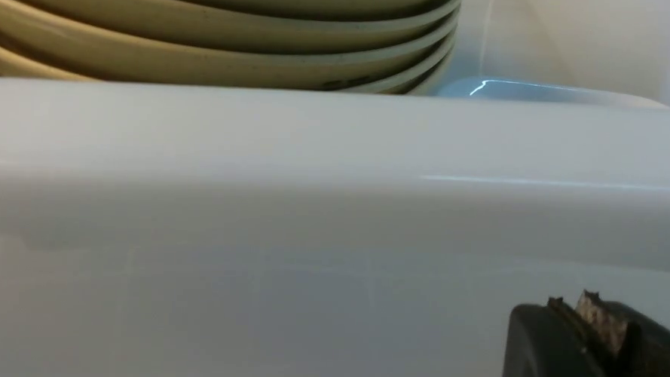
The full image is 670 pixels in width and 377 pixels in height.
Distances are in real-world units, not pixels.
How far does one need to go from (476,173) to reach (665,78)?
0.281 metres

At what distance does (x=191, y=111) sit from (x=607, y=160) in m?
0.079

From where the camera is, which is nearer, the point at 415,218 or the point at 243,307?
the point at 415,218

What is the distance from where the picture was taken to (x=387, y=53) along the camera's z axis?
0.222 meters

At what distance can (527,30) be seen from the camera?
0.506 meters

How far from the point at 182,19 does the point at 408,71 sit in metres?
0.082

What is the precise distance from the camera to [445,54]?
0.853ft

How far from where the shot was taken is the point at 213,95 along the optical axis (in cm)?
13.6

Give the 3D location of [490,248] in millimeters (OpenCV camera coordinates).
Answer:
(31, 12, 136)

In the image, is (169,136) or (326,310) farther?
(326,310)

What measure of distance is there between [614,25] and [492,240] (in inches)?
12.96

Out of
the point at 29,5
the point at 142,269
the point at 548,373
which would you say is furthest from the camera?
the point at 29,5

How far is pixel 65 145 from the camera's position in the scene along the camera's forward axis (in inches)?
4.98

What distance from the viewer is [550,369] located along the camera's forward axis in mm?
96

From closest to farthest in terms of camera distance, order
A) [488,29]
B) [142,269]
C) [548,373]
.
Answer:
[548,373], [142,269], [488,29]

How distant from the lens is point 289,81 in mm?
216

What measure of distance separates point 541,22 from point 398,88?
31.9cm

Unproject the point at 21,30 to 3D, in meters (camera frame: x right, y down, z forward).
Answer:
(-0.095, -0.048, 0.204)

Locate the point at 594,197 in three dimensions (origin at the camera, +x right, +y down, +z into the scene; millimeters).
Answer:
(47, 2, 125)

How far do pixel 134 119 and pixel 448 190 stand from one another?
61 millimetres

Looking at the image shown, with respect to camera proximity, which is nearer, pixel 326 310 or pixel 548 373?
pixel 548 373

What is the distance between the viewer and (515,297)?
16.4 centimetres

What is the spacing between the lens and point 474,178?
0.407ft
